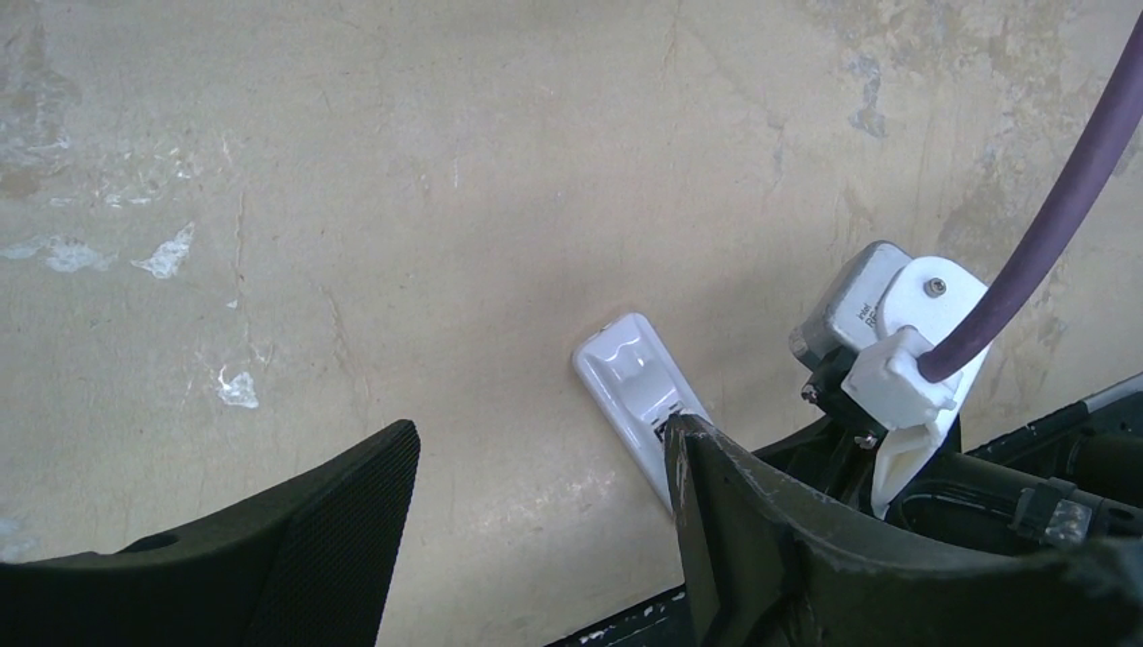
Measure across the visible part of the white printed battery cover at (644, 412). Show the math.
True size ≈ 4.9 cm
Edge pixels: (616, 432), (688, 384)
Size in the image = √((688 − 616)² + (432 − 384)²) = 87 px
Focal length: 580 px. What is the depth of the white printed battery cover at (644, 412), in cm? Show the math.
Depth = focal length × true size ÷ size in the image = 580 × 4.9 ÷ 87 = 32.7 cm
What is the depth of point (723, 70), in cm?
36.0
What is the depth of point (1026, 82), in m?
0.444
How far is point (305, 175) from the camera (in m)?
0.285
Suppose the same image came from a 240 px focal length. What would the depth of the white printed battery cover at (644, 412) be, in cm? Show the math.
Depth = focal length × true size ÷ size in the image = 240 × 4.9 ÷ 87 = 13.5 cm
